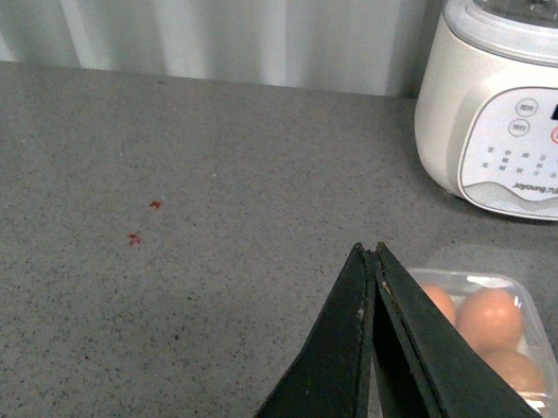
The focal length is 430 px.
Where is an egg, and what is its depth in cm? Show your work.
Location: (489, 323)
Endpoints: (486, 287), (492, 349)
Span in the image = √((492 - 486)² + (349 - 287)²) = 62 px
Actual span ≈ 3.9 cm
Depth = focal length × actual span / span in the image = 430 × 3.9 / 62 = 27.0 cm
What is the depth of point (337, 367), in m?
0.062
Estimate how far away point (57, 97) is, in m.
0.594
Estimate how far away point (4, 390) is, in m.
0.266
